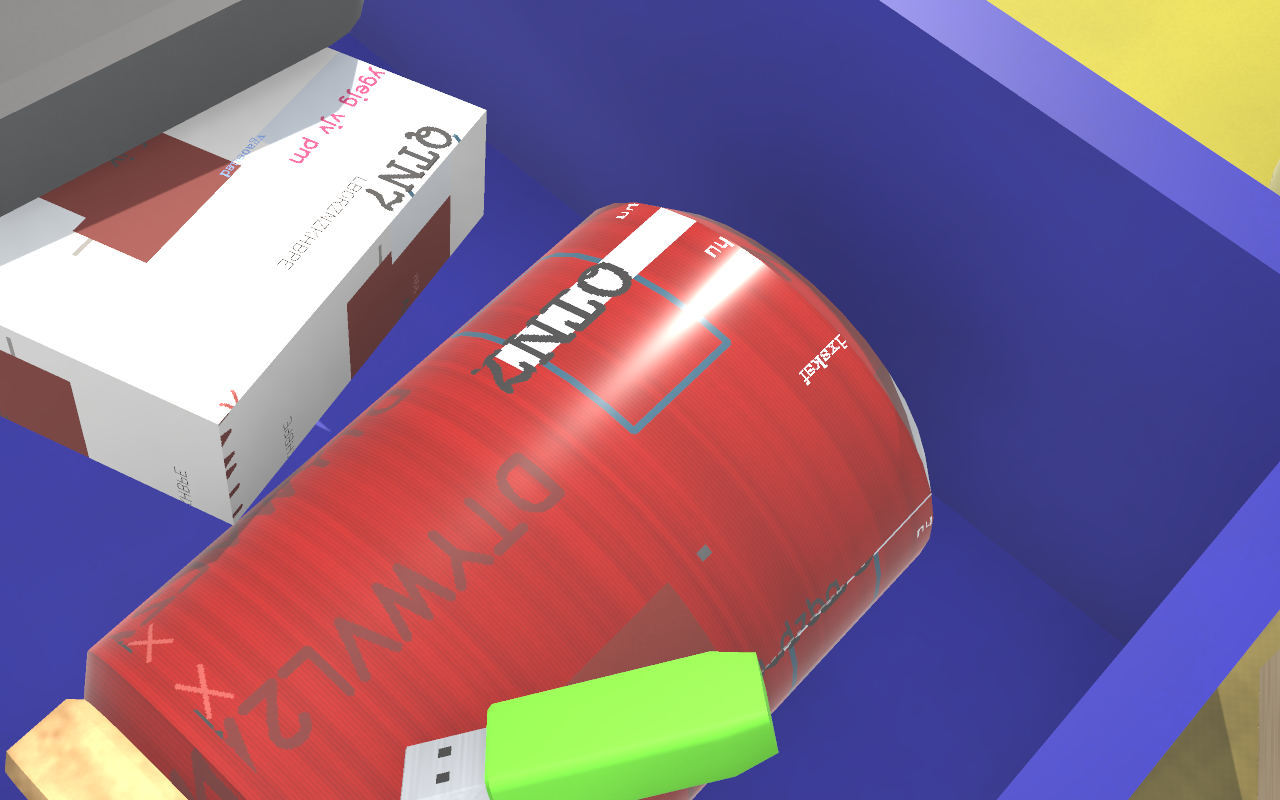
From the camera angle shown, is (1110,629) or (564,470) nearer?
(564,470)

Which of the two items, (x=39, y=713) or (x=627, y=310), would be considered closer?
(x=627, y=310)

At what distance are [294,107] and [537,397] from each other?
74 mm

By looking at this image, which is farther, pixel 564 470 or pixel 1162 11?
pixel 1162 11

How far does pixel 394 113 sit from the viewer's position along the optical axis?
294 mm

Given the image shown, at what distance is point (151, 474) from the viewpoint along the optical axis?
0.27 meters

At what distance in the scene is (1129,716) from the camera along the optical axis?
20.0 cm

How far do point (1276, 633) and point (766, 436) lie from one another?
0.13m

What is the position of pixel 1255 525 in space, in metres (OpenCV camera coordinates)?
(0.076, 0.015, 0.212)

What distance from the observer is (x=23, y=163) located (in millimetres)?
265

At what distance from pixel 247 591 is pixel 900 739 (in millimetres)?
132

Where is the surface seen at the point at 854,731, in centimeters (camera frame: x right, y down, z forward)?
(4.0, 6.2, 32.0)

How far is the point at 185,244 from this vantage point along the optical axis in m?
0.27

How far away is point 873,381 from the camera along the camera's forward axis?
0.27 meters

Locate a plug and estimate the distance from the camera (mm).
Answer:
[607,737], 219 mm

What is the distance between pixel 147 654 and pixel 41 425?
50 millimetres

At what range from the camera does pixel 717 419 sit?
25.8 centimetres

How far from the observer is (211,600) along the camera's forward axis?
0.813 ft
